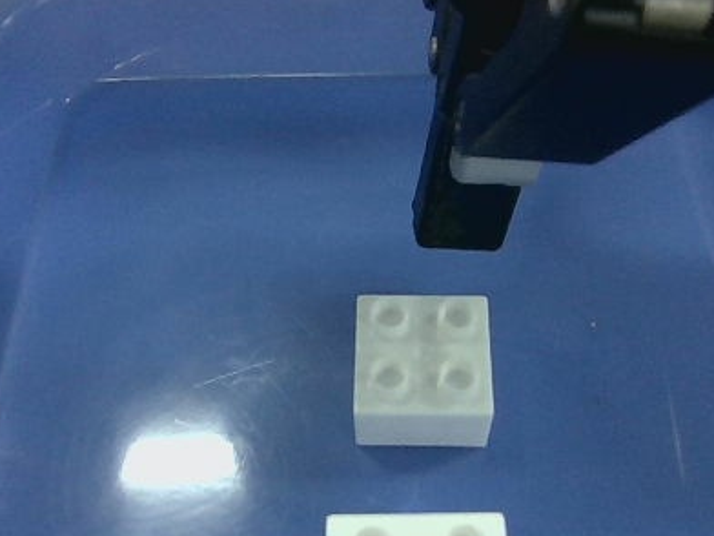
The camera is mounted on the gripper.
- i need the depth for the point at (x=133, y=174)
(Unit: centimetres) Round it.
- 26 centimetres
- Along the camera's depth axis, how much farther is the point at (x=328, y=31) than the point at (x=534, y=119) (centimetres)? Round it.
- 14 centimetres
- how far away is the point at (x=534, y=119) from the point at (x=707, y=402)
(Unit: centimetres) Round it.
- 12 centimetres
